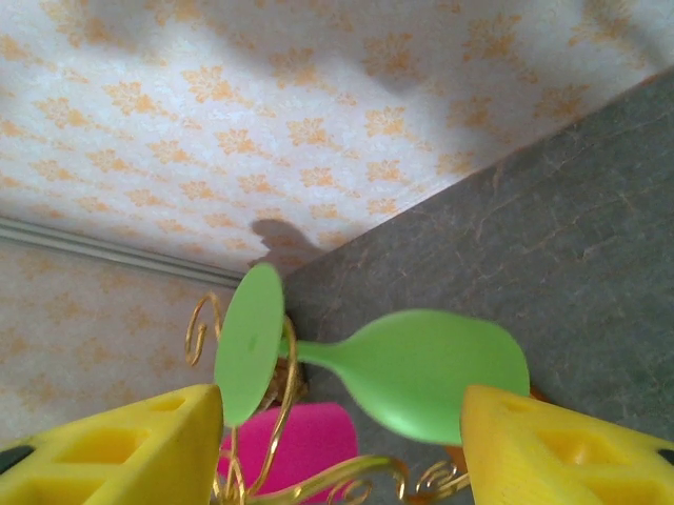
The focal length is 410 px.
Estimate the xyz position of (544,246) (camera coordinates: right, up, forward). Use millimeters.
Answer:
(225, 3, 453)

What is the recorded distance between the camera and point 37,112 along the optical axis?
472mm

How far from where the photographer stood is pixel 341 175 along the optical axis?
580mm

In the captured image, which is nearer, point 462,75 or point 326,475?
point 326,475

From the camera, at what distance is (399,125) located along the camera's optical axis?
19.17 inches

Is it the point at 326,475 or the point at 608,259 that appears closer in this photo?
the point at 326,475

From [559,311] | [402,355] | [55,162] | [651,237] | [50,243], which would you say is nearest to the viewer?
[402,355]

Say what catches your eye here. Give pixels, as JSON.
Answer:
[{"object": "green glass", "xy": [421, 372]}]

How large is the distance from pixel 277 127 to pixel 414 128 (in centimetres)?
16.4

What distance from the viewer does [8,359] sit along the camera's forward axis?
0.662m

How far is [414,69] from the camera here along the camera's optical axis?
1.354 ft

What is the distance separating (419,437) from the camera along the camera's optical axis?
0.228 meters

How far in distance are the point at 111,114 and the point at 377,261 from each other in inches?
16.83

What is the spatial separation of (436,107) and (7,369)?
76.0 centimetres

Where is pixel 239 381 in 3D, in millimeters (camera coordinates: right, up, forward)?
(-47, -61, 189)

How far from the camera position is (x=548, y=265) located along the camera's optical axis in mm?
444

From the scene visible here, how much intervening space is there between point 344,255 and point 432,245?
0.216 meters

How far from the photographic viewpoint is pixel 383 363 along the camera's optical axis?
0.717 feet
